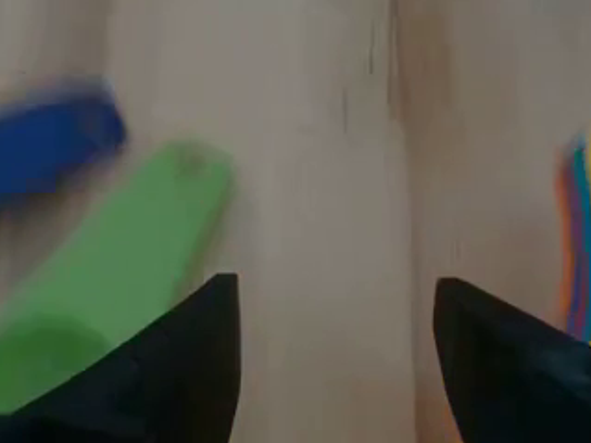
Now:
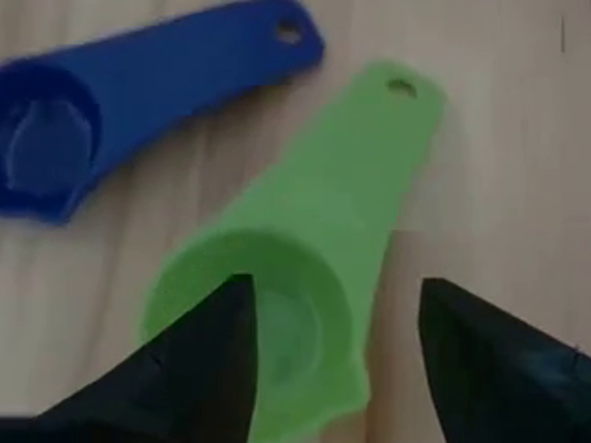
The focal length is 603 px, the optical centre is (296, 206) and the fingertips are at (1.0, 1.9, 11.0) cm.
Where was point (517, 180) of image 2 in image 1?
[300, 250]
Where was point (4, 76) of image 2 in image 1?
out of view
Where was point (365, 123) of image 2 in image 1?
[153, 203]
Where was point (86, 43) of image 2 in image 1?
out of view
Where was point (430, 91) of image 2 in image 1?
[221, 167]
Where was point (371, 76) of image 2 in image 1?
[167, 157]
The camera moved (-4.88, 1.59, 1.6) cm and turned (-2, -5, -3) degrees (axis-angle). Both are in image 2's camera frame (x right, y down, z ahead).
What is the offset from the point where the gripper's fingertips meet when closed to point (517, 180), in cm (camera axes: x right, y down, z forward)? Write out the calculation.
In image 1: (300, 250)
Lens distortion: small
With the camera's turn undone = (300, 250) rotated by (2, 5, 3) degrees = (351, 231)
Disparity in x = 351 − 517 = -166 px
Pixels from centre = 351 − 296 = 55 px
Depth = (focal length × move right − pixels from centre × move ahead) ÷ disparity = (603 × (-4.88) − 55 × 1.6) ÷ (-166) = (-2942.64 − 88) ÷ (-166) = -3030.64 ÷ (-166) = 18.3 cm
Right of the camera = (x − centre x) × depth ÷ focal length = (517 − 296) × 18.3 ÷ 603 = 6.7 cm
Down from the camera = (y − centre y) × depth ÷ focal length = (180 − 206) × 18.3 ÷ 603 = -0.8 cm
Offset = (right, down, depth) − fingertips = (6.7, -0.8, 18.3) − (1.0, 1.9, 11.0) = (5.7, -2.7, 7.3) cm
Would closing now pinch that exact spot? no
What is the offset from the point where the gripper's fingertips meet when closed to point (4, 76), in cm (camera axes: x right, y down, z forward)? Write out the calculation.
In image 1: out of view, so can't triangulate
Depth ≈ 18.6 cm
Right of the camera = (x − centre x) × depth ÷ focal length = (4 − 296) × 18.6 ÷ 603 = -9.0 cm
Down from the camera = (y − centre y) × depth ÷ focal length = (76 − 206) × 18.6 ÷ 603 = -4.0 cm
Offset = (right, down, depth) − fingertips = (-9.0, -4.0, 18.6) − (1.0, 1.9, 11.0) = (-10.0, -5.9, 7.6) cm
Would closing now pinch that exact spot? no
